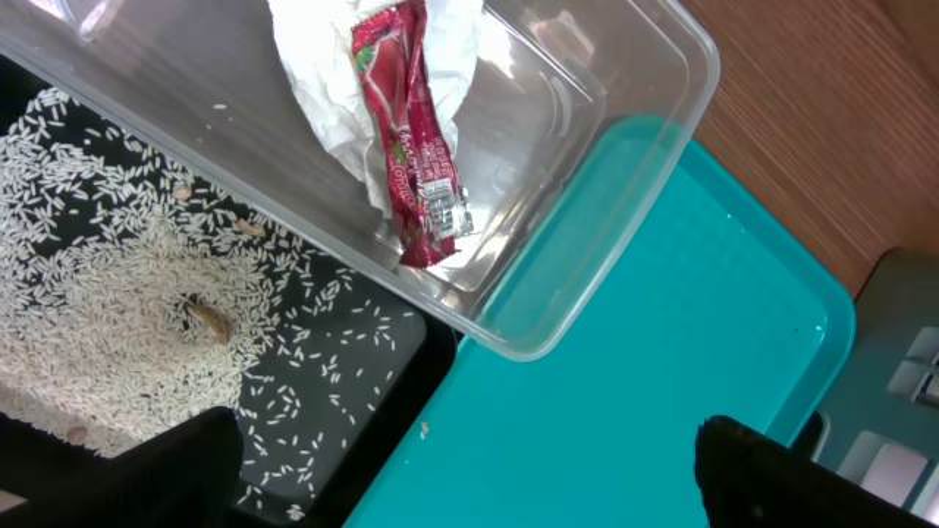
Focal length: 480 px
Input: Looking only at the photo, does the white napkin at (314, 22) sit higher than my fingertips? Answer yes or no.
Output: yes
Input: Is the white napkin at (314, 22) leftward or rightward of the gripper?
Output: left
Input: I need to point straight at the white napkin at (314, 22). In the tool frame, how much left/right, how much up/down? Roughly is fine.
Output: 8 cm to the left; 8 cm up
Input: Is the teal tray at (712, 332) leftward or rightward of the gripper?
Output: right
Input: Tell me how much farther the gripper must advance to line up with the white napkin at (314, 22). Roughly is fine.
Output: 20 cm
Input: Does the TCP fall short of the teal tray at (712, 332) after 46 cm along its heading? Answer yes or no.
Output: no
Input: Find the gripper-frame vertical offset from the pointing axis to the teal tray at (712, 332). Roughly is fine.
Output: 14 cm down
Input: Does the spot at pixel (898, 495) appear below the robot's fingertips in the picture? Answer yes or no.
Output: yes
